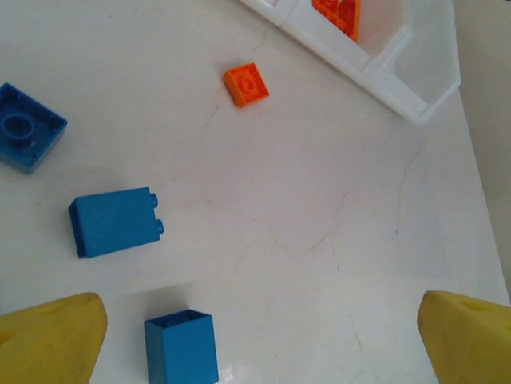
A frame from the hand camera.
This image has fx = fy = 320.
First claim: the two-stud red-orange brick seen at 247,88 is not nearer the camera than the blue brick seen at 180,339. Second claim: the blue brick seen at 180,339 is not nearer the camera than the two-stud red-orange brick seen at 247,88. Which is accurate, the first claim or the second claim?
(A) the second claim (B) the first claim
B
Which direction, right or left, do you sweep the blue brick seen at 180,339 to get it farther from the gripper, as the camera sees it?
(A) right (B) left
B
If you pan a magnifier upward starting at the photo's bottom edge, which of the blue brick seen at 180,339 or the two-stud red-orange brick seen at 247,88 does it pass over first?
(A) the two-stud red-orange brick (B) the blue brick
B
